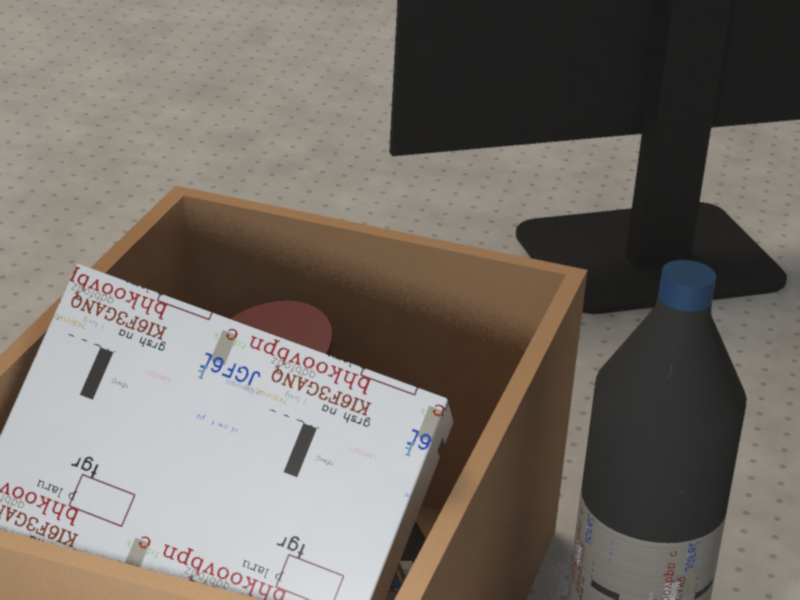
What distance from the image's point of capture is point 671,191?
154.9 centimetres

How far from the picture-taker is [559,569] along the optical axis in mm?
1218

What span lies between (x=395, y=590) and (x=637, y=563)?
0.473 feet

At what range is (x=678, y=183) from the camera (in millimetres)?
1547

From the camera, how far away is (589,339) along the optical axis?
1489 mm

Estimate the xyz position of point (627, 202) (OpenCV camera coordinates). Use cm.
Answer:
(22.7, -9.7, 171.9)

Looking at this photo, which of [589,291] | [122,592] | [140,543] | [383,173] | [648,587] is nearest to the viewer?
[122,592]

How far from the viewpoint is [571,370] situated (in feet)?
3.83

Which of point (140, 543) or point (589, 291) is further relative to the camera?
point (589, 291)

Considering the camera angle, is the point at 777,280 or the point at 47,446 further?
the point at 777,280

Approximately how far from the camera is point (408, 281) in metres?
1.18

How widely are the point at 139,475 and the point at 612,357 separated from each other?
28.1 centimetres

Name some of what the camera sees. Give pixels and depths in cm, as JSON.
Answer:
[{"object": "bottle", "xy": [660, 453], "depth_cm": 97.0}]

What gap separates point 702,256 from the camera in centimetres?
160.8

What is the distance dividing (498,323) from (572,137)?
15.42 inches

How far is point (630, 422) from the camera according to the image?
969mm

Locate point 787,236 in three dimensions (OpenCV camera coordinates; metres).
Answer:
(0.377, -0.062, 1.673)

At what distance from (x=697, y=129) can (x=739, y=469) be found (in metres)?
0.34
